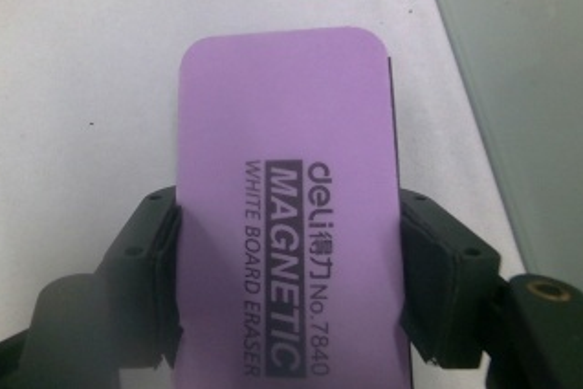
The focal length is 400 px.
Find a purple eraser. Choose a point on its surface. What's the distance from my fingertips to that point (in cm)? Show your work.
Where the fingertips would meet: at (278, 213), depth: about 11.2 cm
Purple eraser: at (292, 287), depth: about 7.4 cm
Ahead = object depth - fingertip depth = 7.4 - 11.2 = -3.8 cm
Right of the fingertips: about 0.0 cm
Down from the fingertips: about 1.2 cm
Distance = sqrt(ahead^2 + right^2 + down^2) = sqrt((-3.8)^2 + 0.0^2 + 1.2^2) = 4.0 cm
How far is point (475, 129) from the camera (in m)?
0.120
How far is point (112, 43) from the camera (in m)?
0.132
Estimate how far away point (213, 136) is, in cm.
8.2
